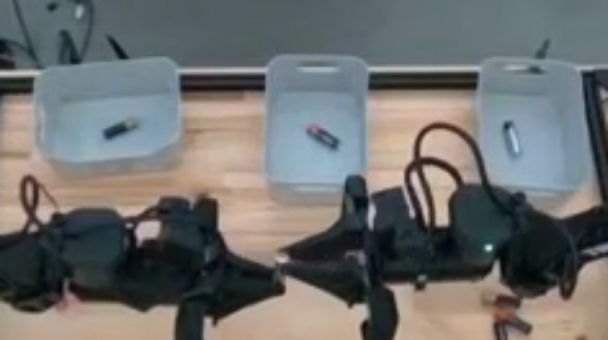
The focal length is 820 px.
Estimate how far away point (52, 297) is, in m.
0.791
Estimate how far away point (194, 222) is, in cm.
78.5
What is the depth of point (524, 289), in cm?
80.6
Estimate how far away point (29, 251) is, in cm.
80.6
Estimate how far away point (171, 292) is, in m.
0.812
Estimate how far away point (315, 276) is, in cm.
80.3
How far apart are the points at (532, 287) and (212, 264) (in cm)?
32.1
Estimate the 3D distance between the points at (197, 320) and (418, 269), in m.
0.222
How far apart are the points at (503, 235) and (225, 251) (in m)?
0.275
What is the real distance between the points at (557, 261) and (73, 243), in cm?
45.5
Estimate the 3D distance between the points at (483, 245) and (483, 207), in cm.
3.5
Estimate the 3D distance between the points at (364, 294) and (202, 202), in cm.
20.5
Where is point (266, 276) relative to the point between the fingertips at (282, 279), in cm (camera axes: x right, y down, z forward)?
-1.6, -0.2, 0.4
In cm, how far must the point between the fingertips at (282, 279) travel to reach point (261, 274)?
2.2
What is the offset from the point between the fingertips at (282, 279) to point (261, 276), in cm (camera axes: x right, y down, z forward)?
-2.1, -0.2, 0.6
